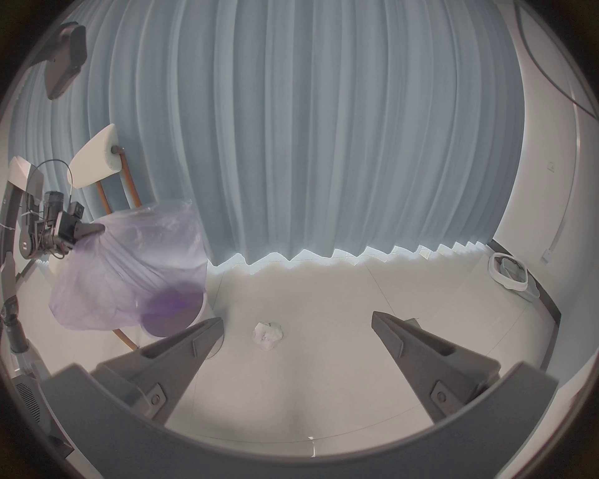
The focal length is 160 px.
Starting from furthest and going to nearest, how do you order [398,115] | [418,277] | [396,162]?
[418,277], [396,162], [398,115]

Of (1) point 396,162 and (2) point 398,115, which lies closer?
(2) point 398,115

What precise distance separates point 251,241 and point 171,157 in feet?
1.739

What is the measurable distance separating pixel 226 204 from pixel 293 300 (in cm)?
53.9

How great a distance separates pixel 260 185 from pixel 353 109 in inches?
19.23

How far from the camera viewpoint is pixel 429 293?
0.645m

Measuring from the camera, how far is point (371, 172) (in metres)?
0.651

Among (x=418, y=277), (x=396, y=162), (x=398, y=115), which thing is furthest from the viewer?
(x=418, y=277)

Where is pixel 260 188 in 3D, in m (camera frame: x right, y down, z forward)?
(-0.166, -0.222, 0.684)

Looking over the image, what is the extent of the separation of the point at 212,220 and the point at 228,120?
0.431m

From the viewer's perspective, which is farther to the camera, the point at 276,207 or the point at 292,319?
the point at 276,207

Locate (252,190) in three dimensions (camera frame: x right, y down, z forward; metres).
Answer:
(-0.195, -0.208, 0.658)

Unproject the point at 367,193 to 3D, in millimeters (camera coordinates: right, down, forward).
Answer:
(320, -210, 703)

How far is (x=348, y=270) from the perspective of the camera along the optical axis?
817 mm

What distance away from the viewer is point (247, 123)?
51.5 centimetres

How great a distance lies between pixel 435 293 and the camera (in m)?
0.636

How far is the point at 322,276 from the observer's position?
794 mm

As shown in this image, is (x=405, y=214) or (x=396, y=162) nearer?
(x=396, y=162)

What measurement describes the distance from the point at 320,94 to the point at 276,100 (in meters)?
0.170

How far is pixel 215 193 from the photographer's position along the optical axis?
65.9cm

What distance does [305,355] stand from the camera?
1.578 feet

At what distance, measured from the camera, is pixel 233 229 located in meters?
0.789

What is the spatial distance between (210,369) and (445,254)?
143.7 centimetres
